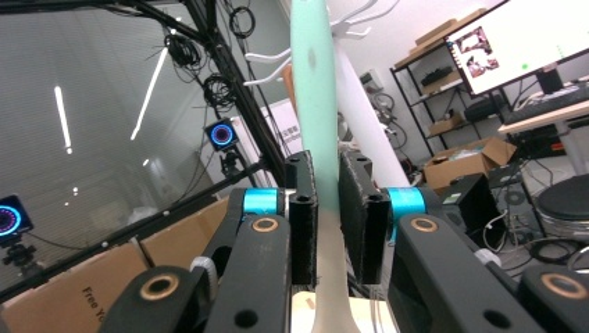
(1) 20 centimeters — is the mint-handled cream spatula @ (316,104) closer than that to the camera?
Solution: Yes
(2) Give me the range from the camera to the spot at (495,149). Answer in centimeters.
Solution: 235.9
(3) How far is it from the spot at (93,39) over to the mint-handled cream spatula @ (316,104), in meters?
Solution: 3.391
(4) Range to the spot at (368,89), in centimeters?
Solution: 336.2
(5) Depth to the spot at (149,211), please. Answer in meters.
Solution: 2.283
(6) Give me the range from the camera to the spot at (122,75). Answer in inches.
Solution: 109.3
